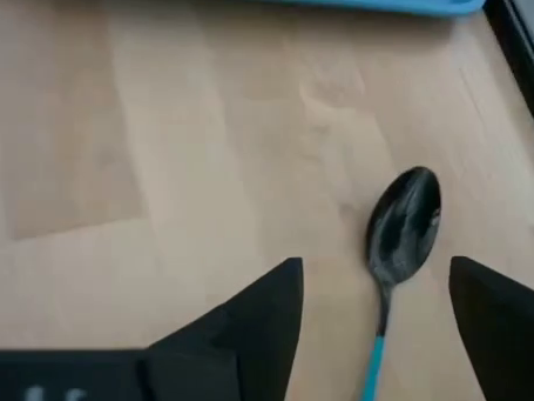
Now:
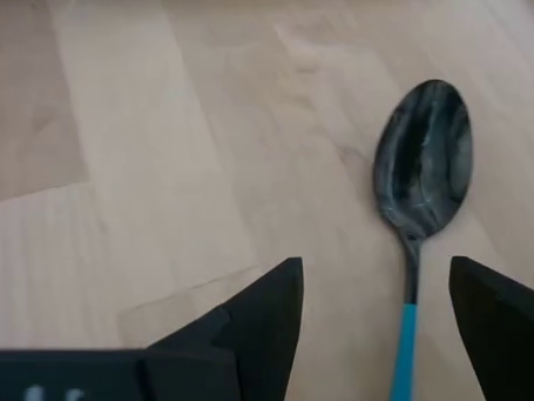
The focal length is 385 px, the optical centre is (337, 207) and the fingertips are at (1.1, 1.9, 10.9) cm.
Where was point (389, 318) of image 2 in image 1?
[361, 350]
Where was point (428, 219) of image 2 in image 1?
[400, 270]
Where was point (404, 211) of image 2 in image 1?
[383, 262]
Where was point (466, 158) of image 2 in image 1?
[434, 228]
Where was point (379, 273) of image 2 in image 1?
[359, 313]
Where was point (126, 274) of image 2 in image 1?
[175, 298]
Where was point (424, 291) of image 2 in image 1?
[390, 326]
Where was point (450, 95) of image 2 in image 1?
[430, 180]
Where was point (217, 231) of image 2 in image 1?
[245, 267]
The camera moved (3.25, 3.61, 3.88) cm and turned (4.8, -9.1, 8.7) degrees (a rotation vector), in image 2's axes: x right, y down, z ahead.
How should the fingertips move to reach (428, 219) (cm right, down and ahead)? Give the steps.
In image 1: (400, 270)
Lens distortion: small
Corrected for the turn = (400, 270) rotated by (-4.8, 9.1, -8.7) degrees = (479, 291)
Shift in y = 291 - 219 = 72 px
Pixels from centre = 291 - 207 = 84 px
Depth = (focal length * move down - pixels from centre * move ahead) / shift = (385 * 3.61 - 84 * 3.88) / 72 = (1389.85 - 325.92) / 72 = 1063.93 / 72 = 14.8 cm
Right of the camera = (x - centre x) * depth / focal length = (428 - 337) * 14.8 / 385 = 3.5 cm
Down from the camera = (y - centre y) * depth / focal length = (219 - 207) * 14.8 / 385 = 0.5 cm
Offset = (right, down, depth) - fingertips = (3.5, 0.5, 14.8) - (1.1, 1.9, 10.9) = (2.4, -1.4, 3.9) cm
Between the fingers? no
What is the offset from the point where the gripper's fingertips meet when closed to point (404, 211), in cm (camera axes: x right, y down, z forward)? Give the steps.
In image 1: (383, 262)
Lens distortion: small
Corrected for the turn = (383, 262) rotated by (-4.8, 9.1, -8.7) degrees = (459, 285)
Shift in y = 285 - 211 = 74 px
Pixels from centre = 285 - 207 = 78 px
Depth = (focal length * move down - pixels from centre * move ahead) / shift = (385 * 3.61 - 78 * 3.88) / 74 = (1389.85 - 302.64) / 74 = 1087.21 / 74 = 14.7 cm
Right of the camera = (x - centre x) * depth / focal length = (404 - 337) * 14.7 / 385 = 2.6 cm
Down from the camera = (y - centre y) * depth / focal length = (211 - 207) * 14.7 / 385 = 0.2 cm
Offset = (right, down, depth) - fingertips = (2.6, 0.2, 14.7) - (1.1, 1.9, 10.9) = (1.5, -1.7, 3.8) cm
Between the fingers? no
